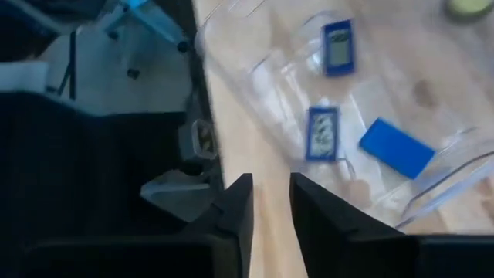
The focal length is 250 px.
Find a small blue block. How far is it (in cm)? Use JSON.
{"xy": [387, 143], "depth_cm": 25.0}
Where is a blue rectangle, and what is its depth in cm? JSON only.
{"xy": [321, 132], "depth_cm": 27.9}
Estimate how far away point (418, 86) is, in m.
0.267
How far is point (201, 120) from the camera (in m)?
0.346
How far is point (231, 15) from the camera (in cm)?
37.9
